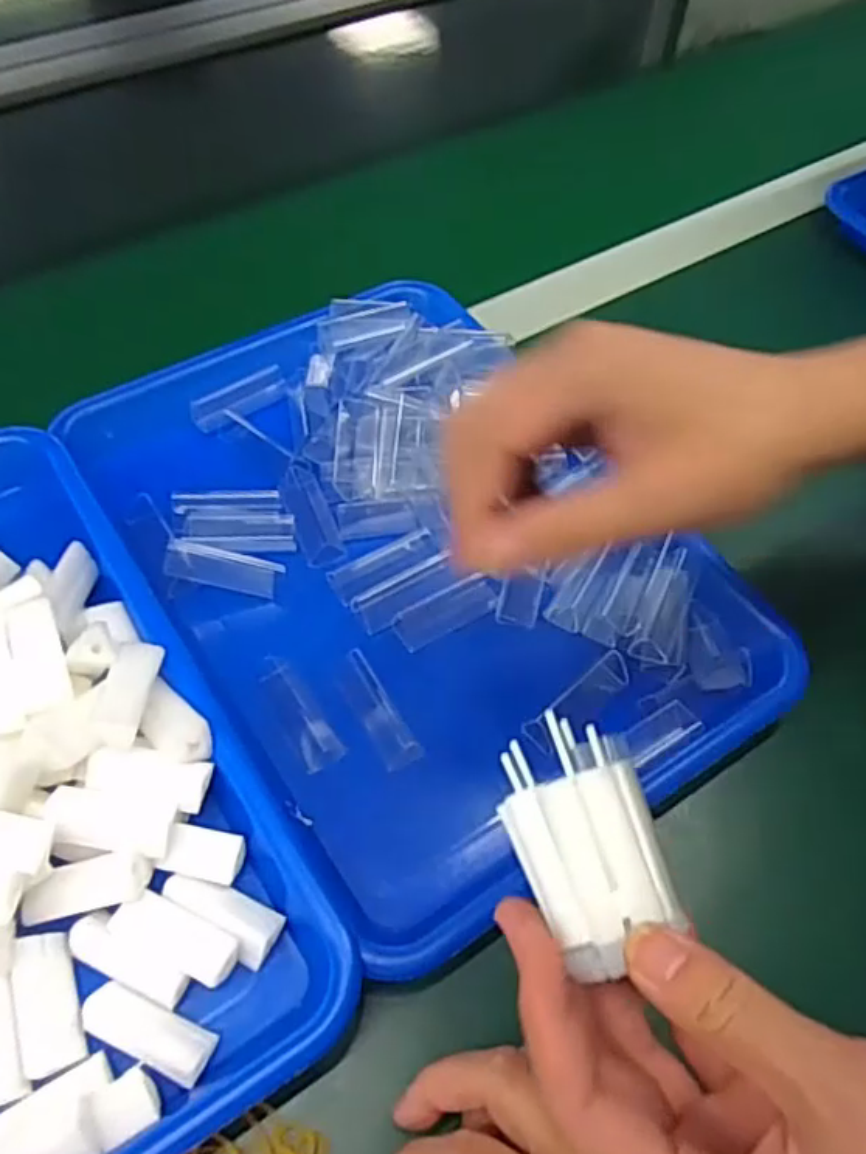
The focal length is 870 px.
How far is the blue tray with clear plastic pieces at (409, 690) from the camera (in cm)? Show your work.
Edges: (143, 376), (472, 948)
Actual size: about 32.8 cm
Apparent size = sqrt((472 - 143)^2 + (948 - 376)^2) = 660 px
Distance from the camera = focal length * actual size / apparent size = 870 * 32.8 / 660 = 43.2 cm
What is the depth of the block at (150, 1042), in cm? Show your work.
Edges: (83, 1002), (206, 1066)
Actual size: about 4.9 cm
Apparent size = sqrt((206 - 83)^2 + (1066 - 1002)^2) = 139 px
Distance from the camera = focal length * actual size / apparent size = 870 * 4.9 / 139 = 30.7 cm
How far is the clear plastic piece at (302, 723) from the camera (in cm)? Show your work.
Edges: (266, 659), (330, 765)
Actual size: about 5.6 cm
Apparent size = sqrt((330 - 266)^2 + (765 - 659)^2) = 124 px
Distance from the camera = focal length * actual size / apparent size = 870 * 5.6 / 124 = 39.3 cm
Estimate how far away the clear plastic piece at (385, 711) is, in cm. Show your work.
Edges: (345, 656), (410, 764)
Actual size: about 5.6 cm
Apparent size = sqrt((410 - 345)^2 + (764 - 656)^2) = 126 px
Distance from the camera = focal length * actual size / apparent size = 870 * 5.6 / 126 = 38.7 cm
